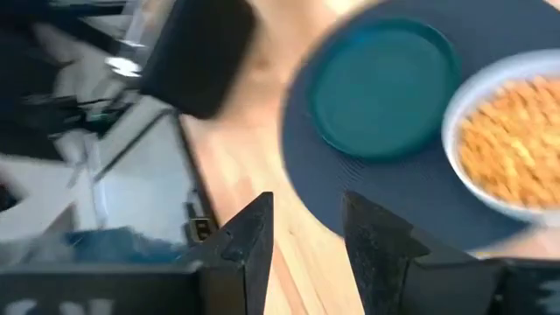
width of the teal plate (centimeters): 18.8
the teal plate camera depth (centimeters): 39.3
